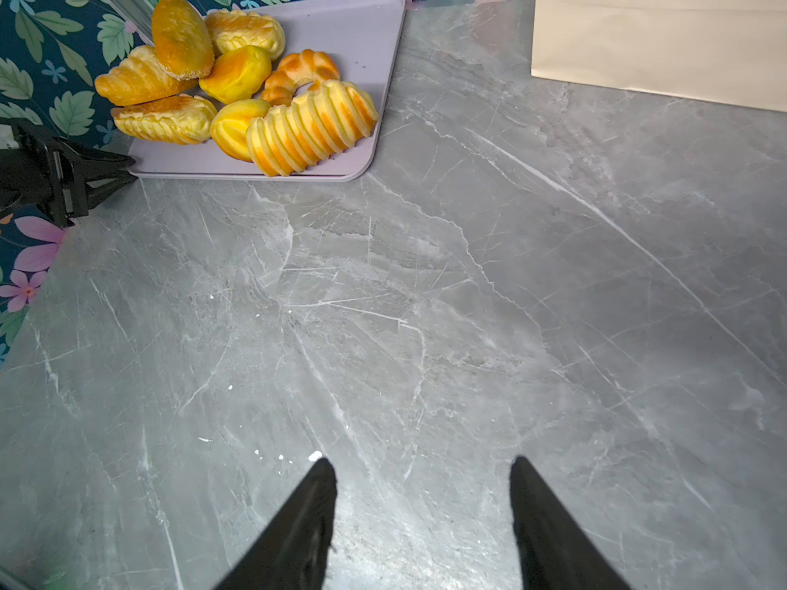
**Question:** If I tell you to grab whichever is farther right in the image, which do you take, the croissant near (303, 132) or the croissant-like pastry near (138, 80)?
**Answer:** the croissant

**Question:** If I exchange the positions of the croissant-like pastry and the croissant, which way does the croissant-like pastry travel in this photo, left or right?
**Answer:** right

